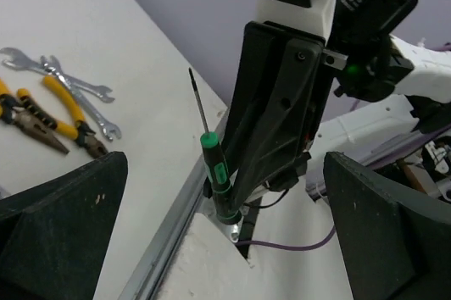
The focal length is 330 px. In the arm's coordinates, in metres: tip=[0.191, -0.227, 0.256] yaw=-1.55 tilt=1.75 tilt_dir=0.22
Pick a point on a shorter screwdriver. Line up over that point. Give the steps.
Shorter screwdriver: at (213, 153)
Where the gripper would land: below the image
Offset right in the image: about 0.013 m
Offset up in the image: about 0.033 m
Image right, in the arm's axes = (cos(yaw), sin(yaw)) = (cos(-1.55), sin(-1.55)) = (0.021, -1.000)
Image up, in the arm's axes = (-sin(yaw), cos(yaw)) = (1.000, 0.021)
Move = offset right * image right + offset up * image up = 0.013 * (0.021, -1.000) + 0.033 * (1.000, 0.021) = (0.033, -0.012) m
Target = tip + move = (0.191, -0.227) + (0.033, -0.012) = (0.224, -0.239) m
Length of the move = sqrt(0.033^2 + (-0.012)^2) = 0.035 m
Lined up to begin with (within 0.02 m)? 0.035 >= 0.02, so no
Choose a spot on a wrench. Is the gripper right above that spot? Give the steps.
Wrench: at (52, 66)
Where the gripper would land: below the image
Offset right in the image: about -0.098 m
Offset up in the image: about 0.300 m
Image right, in the arm's axes = (cos(yaw), sin(yaw)) = (cos(-1.55), sin(-1.55)) = (0.021, -1.000)
Image up, in the arm's axes = (-sin(yaw), cos(yaw)) = (1.000, 0.021)
Move = offset right * image right + offset up * image up = -0.098 * (0.021, -1.000) + 0.300 * (1.000, 0.021) = (0.298, 0.104) m
Target = tip + move = (0.191, -0.227) + (0.298, 0.104) = (0.489, -0.123) m
Length of the move = sqrt(0.298^2 + 0.104^2) = 0.316 m
Lined up (within 0.02 m)? 0.316 >= 0.02, so no
